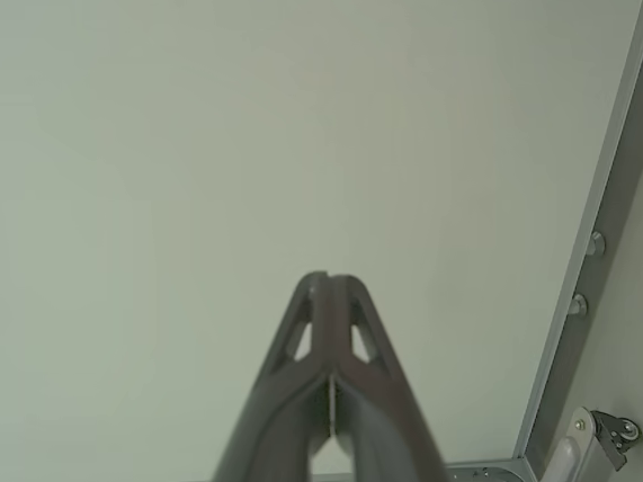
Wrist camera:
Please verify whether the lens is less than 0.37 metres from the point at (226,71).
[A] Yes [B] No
B
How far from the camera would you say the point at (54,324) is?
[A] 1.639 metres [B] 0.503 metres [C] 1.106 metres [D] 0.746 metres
D
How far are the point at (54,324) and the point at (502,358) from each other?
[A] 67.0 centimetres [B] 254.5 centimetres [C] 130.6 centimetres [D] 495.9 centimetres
A
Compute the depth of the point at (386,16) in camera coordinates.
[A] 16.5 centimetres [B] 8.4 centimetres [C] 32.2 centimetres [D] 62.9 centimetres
D
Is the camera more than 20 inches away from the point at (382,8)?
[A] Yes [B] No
A
